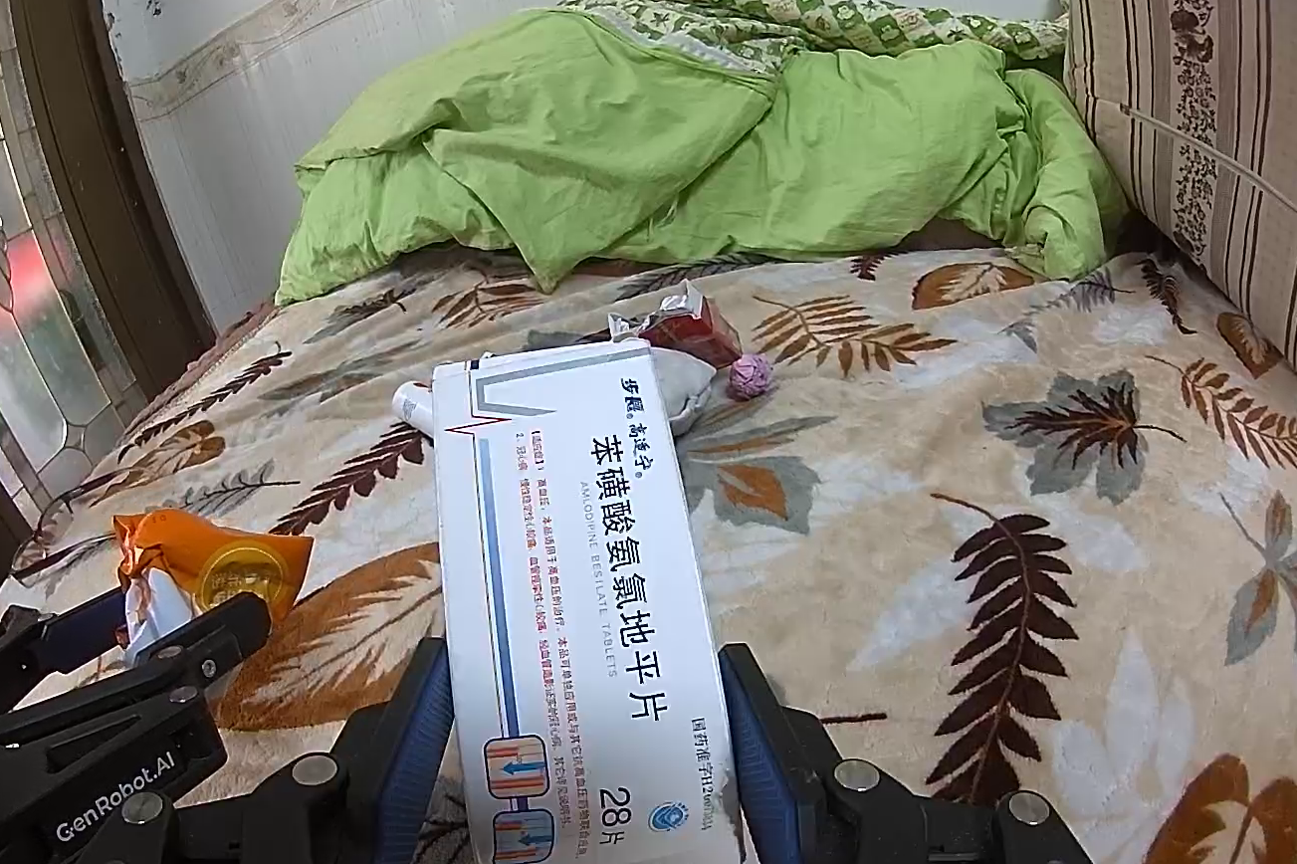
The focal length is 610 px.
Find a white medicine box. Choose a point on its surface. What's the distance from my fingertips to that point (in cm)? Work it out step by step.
Where the fingertips would meet: pixel (586, 661), depth: about 12.9 cm
White medicine box: pixel (592, 632), depth: about 11.1 cm
Ahead = object depth - fingertip depth = 11.1 - 12.9 = -1.8 cm
Right of the fingertips: about 0.1 cm
Down from the fingertips: about -1.1 cm
Distance = sqrt(ahead^2 + right^2 + down^2) = sqrt((-1.8)^2 + 0.1^2 + (-1.1)^2) = 2.1 cm
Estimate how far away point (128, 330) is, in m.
0.890
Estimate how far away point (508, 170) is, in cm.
58.2
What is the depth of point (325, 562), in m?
0.327
